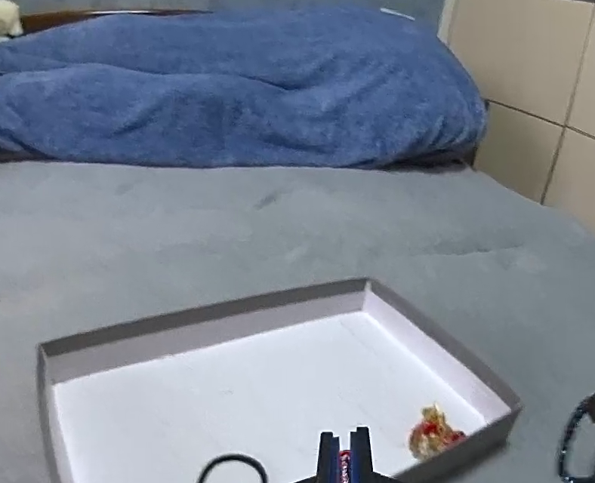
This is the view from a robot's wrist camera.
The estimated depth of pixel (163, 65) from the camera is 103.6 cm.
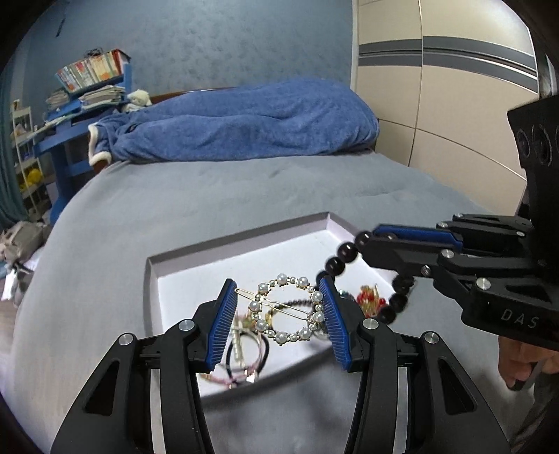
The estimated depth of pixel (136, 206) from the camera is 43.6 cm.
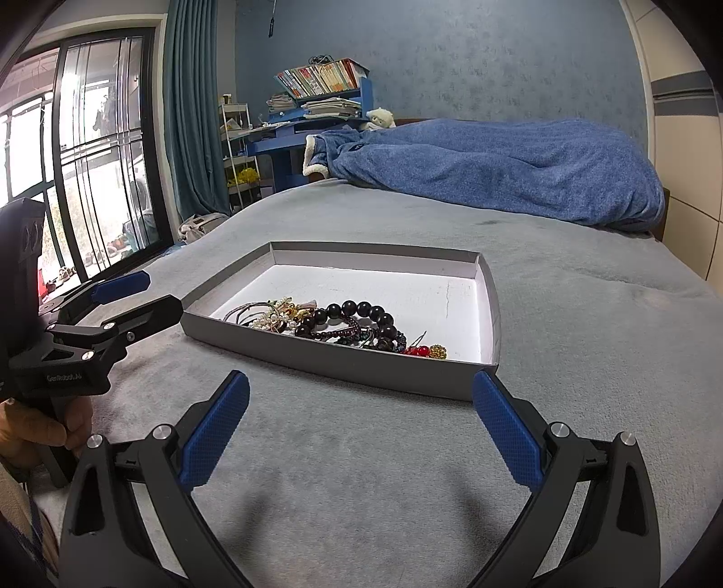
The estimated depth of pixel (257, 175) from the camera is 210.0 cm.
